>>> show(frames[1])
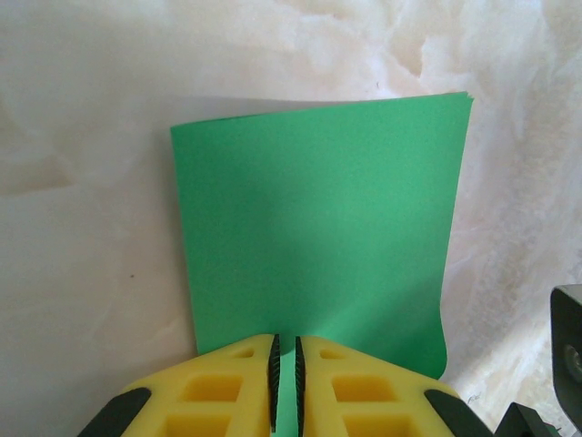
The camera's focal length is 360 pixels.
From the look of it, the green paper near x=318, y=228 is 8.8 cm from the camera.
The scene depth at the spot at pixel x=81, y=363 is 6.7 cm.
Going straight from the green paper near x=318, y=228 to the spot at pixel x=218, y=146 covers 3.3 cm.
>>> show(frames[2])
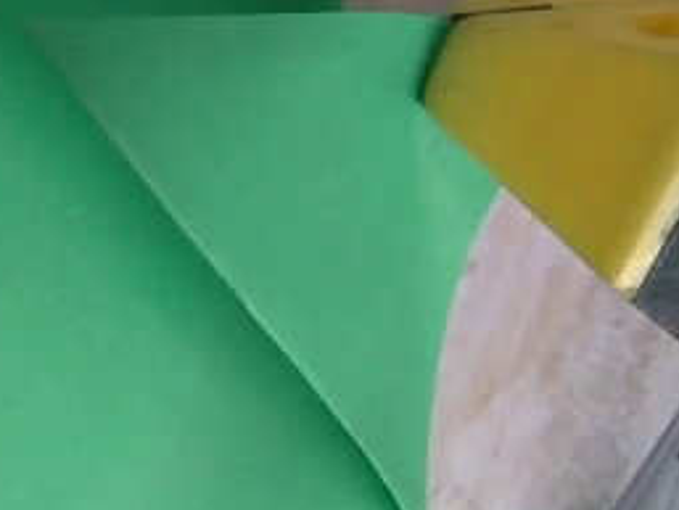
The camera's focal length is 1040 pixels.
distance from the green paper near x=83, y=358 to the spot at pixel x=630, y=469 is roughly 48.8 cm
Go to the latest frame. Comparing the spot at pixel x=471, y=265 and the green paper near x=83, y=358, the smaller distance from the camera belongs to the green paper near x=83, y=358.
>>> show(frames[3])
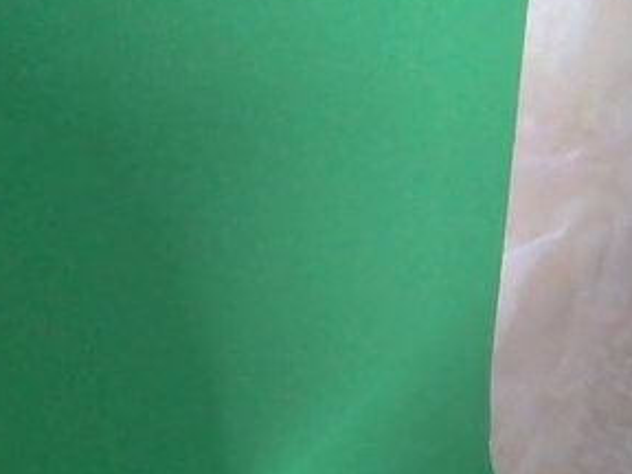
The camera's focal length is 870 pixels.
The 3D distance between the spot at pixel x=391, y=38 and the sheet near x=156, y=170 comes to 3.5 cm.
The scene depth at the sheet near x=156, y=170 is 8.3 cm.
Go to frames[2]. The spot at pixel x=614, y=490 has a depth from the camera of 55.2 cm.
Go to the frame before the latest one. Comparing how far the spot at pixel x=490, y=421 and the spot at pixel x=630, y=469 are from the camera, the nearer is the spot at pixel x=490, y=421.
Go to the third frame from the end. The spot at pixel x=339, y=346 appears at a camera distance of 8.3 cm.
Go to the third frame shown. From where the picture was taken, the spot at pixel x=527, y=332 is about 14.7 cm away.
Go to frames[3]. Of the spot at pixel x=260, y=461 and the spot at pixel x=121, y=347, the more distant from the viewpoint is the spot at pixel x=260, y=461.
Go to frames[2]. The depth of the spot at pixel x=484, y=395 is 30.1 cm.
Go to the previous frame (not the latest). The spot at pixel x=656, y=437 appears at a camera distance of 63.4 cm.
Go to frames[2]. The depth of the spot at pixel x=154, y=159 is 12.6 cm.
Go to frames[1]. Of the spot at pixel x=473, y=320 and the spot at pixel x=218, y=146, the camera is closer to the spot at pixel x=218, y=146.
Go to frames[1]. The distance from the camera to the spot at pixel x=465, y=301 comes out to 15.2 cm.
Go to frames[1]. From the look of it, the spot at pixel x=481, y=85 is 11.2 cm from the camera.
